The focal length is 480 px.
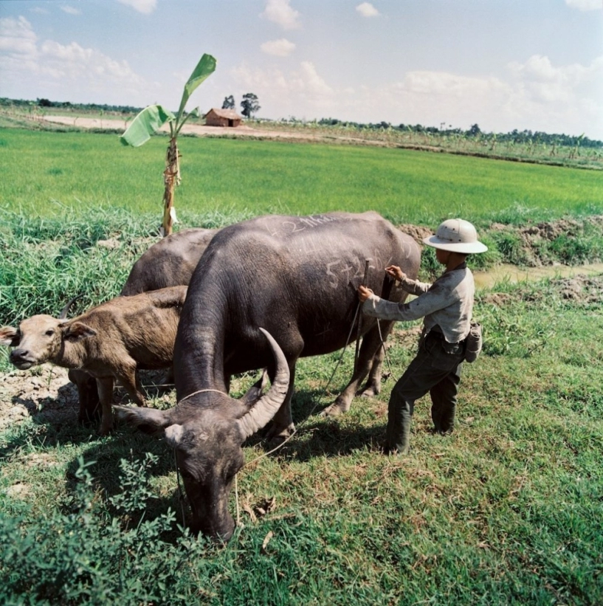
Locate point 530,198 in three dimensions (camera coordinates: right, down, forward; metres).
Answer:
(8.45, -3.84, 17.64)

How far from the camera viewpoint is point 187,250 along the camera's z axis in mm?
6422

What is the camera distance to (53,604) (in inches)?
101

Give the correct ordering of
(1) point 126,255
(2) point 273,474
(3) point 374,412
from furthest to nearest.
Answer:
(1) point 126,255, (3) point 374,412, (2) point 273,474

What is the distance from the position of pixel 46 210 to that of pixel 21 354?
256 inches

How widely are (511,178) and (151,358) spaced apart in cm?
2277

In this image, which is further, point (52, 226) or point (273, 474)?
point (52, 226)

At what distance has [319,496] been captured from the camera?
3.79 meters

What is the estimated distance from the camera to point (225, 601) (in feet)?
9.48

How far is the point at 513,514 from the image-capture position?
3.52m

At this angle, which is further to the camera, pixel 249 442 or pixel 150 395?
pixel 150 395

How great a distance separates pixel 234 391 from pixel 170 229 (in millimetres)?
4019

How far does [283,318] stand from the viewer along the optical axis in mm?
4387

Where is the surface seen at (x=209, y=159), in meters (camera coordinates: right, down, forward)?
(-4.03, -6.30, 21.02)

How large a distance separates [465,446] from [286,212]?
8.51 m

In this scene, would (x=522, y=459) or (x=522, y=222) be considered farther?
(x=522, y=222)

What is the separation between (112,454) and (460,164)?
27949mm

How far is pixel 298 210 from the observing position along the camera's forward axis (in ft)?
41.6

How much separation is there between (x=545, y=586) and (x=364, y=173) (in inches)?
759

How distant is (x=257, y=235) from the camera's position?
14.5 feet

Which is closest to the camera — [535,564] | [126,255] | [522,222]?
[535,564]

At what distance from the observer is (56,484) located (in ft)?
13.3

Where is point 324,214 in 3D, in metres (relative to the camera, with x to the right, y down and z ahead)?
(0.25, -0.98, 5.30)
